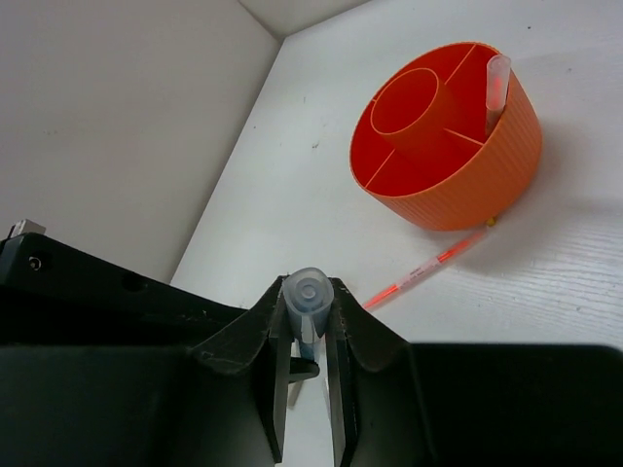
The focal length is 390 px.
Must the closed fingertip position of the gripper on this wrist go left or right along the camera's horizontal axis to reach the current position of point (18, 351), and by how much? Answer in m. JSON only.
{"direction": "left", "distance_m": 0.026}

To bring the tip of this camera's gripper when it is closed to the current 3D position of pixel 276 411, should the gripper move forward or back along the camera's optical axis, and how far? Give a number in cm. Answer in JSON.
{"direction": "back", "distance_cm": 6.2}

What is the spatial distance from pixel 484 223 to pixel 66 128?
66.1cm

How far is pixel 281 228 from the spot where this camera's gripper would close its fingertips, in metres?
0.422

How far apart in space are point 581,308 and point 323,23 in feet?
2.268

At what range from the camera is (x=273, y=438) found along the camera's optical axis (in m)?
0.079

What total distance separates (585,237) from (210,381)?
1.056 feet

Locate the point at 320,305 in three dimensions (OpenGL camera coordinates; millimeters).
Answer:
(3, -20, -103)

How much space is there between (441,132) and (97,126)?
2.014 feet

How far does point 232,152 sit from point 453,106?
61.2 cm

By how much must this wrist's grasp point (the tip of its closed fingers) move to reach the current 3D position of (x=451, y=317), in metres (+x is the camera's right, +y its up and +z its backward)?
(0.123, -0.053, -0.180)

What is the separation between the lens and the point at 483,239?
1.108 ft

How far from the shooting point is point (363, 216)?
1.496ft

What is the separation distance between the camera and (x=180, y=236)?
2.610ft

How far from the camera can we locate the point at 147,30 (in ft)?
2.284

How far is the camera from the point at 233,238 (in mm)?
658

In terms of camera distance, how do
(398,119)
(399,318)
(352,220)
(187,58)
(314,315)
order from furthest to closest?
(187,58) → (352,220) → (399,318) → (398,119) → (314,315)

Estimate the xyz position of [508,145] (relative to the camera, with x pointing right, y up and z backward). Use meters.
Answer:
(0.144, 0.062, -0.273)

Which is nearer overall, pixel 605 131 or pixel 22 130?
pixel 605 131

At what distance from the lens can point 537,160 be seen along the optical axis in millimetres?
304

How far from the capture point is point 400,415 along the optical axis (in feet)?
0.134

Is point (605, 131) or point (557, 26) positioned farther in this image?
point (557, 26)

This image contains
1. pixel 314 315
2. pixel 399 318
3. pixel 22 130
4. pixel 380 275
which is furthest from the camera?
pixel 22 130

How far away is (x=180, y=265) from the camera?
772 millimetres

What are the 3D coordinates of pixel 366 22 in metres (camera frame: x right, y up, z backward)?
(0.097, 0.349, -0.635)

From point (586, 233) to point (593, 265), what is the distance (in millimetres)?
25
